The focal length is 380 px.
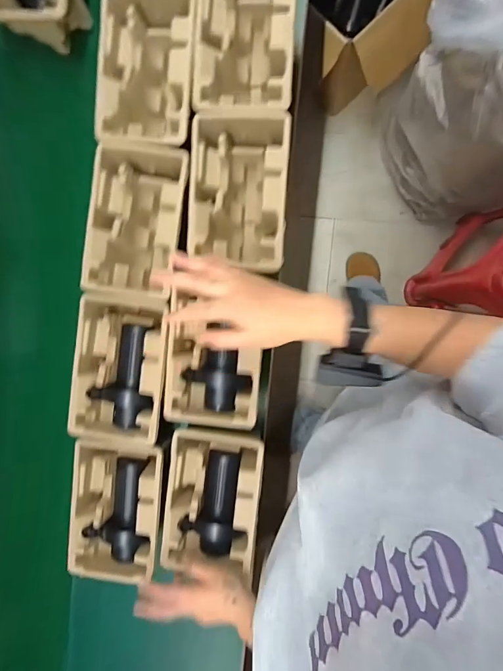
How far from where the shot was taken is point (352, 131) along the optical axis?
1.39m

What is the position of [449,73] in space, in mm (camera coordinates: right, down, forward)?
(468, -621, 900)

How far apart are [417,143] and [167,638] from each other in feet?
4.48

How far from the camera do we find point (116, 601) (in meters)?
0.78

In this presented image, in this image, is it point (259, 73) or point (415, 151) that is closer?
point (259, 73)

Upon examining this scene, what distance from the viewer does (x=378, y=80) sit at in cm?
107.5

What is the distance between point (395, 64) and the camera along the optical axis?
3.439 ft

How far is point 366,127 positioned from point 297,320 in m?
1.26

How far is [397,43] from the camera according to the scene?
1.00 metres

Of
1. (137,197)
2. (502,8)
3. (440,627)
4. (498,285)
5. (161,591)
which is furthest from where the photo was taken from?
(498,285)

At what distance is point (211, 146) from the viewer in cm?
59.9

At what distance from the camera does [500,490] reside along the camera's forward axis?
0.613 ft

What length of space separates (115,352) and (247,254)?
28.4cm

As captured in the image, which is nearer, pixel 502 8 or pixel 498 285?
pixel 502 8

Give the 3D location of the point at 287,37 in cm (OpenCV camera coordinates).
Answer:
(5.2, -43.0, 54.9)

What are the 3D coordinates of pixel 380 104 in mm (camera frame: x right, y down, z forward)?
(441, -792, 1301)

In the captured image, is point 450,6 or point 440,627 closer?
point 440,627

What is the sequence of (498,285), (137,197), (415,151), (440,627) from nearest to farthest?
1. (440,627)
2. (137,197)
3. (498,285)
4. (415,151)

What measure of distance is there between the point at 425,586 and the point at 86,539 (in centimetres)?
59.3

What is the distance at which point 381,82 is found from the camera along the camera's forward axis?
3.573 feet

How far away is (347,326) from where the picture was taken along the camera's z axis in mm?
388

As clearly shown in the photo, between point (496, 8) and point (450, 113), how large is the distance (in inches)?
7.60

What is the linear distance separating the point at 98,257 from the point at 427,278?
3.473ft
